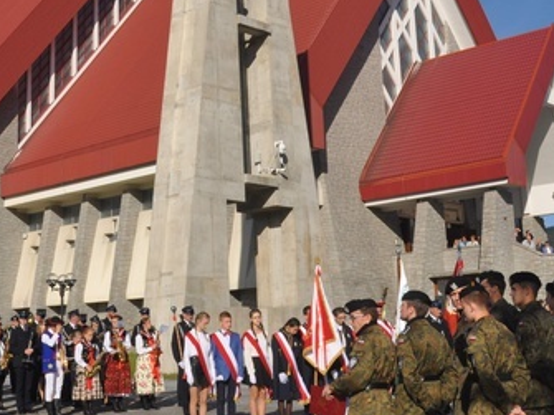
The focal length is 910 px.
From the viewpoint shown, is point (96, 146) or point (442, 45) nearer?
point (96, 146)

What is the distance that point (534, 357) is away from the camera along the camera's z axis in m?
7.33

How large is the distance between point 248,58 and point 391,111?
8.05 m

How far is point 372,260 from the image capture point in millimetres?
30280

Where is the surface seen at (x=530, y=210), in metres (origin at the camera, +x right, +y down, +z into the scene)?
(9.40, 0.07, 35.32)

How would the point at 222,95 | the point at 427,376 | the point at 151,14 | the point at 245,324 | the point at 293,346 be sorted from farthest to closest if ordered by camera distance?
the point at 151,14
the point at 245,324
the point at 222,95
the point at 293,346
the point at 427,376

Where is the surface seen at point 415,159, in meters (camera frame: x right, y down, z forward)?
(4.42, -1.56, 29.79)

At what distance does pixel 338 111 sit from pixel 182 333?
1694 cm

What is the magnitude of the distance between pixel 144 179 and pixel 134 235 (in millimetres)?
2215

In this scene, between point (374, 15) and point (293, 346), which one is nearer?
point (293, 346)

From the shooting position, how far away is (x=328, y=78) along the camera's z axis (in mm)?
28460

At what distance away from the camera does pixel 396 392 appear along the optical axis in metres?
7.10

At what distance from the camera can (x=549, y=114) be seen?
3291 centimetres

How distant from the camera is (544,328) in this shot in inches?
288

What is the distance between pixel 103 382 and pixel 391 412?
10296 millimetres

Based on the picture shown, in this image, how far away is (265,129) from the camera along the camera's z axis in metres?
26.0

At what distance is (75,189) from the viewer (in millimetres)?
30026

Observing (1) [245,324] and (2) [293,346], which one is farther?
(1) [245,324]

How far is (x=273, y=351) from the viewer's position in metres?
13.9

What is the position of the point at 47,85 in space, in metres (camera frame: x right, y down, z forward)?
(-8.81, -4.68, 34.23)

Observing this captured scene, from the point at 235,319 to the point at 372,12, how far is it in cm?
1124

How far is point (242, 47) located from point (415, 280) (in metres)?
8.93

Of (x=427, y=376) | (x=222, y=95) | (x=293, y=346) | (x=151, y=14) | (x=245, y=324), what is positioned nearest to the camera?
(x=427, y=376)
